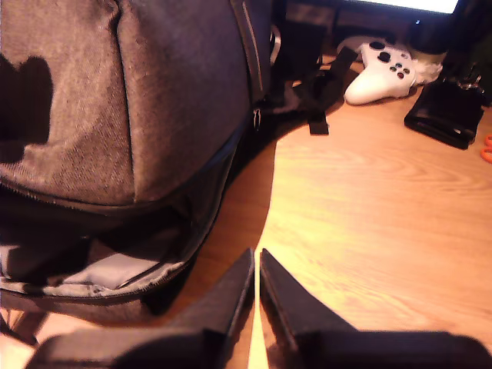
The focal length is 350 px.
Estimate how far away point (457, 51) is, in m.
0.545
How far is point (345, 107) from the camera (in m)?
0.532
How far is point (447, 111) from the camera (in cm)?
48.4
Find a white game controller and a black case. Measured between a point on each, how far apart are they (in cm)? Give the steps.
White game controller: at (384, 73), depth ≈ 51.2 cm
Black case: at (450, 115), depth ≈ 47.9 cm
Gap in the image plane ≈ 10.3 cm
Depth gap = 51.2 - 47.9 = 3.3 cm
Straight-line distance = √(gap in the image plane² + depth gap²) = √(10.3² + 3.3²) = 10.8 cm
